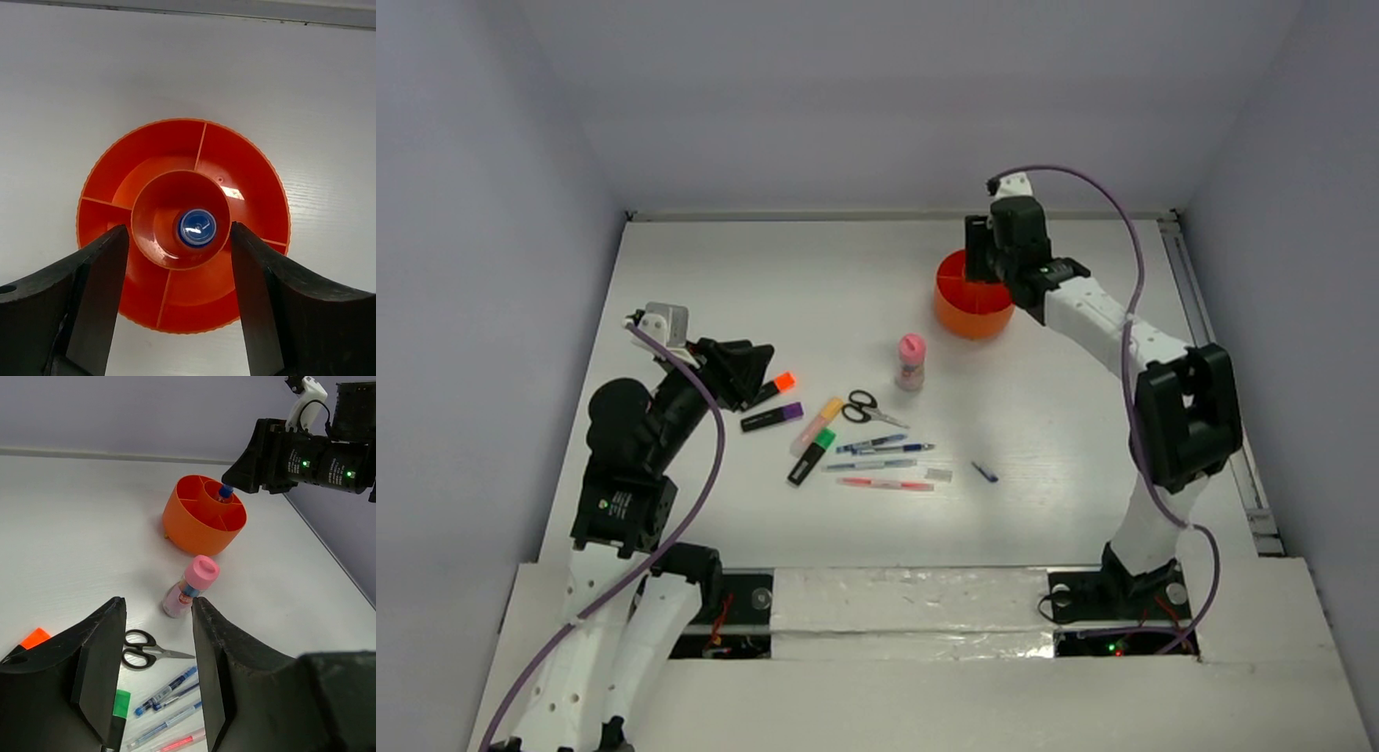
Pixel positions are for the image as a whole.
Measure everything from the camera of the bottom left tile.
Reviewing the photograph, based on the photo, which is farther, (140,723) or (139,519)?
(139,519)

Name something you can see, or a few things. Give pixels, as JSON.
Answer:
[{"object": "bottle", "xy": [225, 492]}]

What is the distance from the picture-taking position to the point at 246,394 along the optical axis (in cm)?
76.3

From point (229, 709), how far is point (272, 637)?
21.23 inches

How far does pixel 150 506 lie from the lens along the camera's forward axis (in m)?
0.637

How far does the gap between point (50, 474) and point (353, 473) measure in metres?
0.503

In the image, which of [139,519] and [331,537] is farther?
[331,537]

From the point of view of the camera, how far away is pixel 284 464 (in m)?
0.427

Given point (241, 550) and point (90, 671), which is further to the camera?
point (241, 550)

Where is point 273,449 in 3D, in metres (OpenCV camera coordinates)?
(0.117, -0.157, 0.426)

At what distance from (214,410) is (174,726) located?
2.287 ft

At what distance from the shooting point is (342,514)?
853 millimetres

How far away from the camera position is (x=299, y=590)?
684mm

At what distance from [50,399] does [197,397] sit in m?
0.324

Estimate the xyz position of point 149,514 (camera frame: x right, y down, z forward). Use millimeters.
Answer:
(-79, -101, 622)

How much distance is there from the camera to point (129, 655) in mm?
428

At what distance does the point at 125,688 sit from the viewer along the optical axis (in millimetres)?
398

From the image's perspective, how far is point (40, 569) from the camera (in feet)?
1.462
